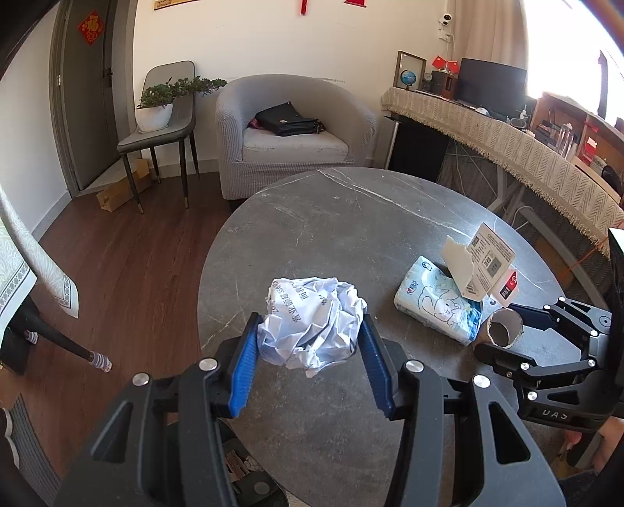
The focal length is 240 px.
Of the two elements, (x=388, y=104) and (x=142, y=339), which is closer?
(x=142, y=339)

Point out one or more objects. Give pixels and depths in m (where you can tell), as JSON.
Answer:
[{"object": "fringed counter", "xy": [507, 133]}, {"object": "round grey table", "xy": [351, 218], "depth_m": 0.268}, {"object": "grey armchair", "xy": [296, 148], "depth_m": 0.950}, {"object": "crumpled white paper ball", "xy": [314, 320], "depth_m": 0.106}, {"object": "potted plant", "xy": [160, 109], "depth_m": 0.864}]

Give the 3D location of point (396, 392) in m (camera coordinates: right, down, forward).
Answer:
(0.029, 0.045, 0.068)

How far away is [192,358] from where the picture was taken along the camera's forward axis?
2.008 ft

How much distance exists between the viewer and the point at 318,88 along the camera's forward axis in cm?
112.2

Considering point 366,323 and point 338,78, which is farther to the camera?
point 338,78

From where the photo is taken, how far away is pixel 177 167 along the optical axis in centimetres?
141.9

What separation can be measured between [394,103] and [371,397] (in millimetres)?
1725

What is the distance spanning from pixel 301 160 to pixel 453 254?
35.51 inches

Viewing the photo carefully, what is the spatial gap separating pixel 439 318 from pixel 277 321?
0.120 meters

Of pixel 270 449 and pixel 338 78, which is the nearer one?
pixel 270 449

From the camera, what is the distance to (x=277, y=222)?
249 mm

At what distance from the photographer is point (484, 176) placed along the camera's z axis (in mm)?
1155

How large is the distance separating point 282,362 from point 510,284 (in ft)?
0.681

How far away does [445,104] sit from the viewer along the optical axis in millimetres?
886

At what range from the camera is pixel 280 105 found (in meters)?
1.178

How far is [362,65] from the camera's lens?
46.41 inches

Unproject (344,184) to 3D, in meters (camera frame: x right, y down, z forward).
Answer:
(0.051, -0.107, 0.333)
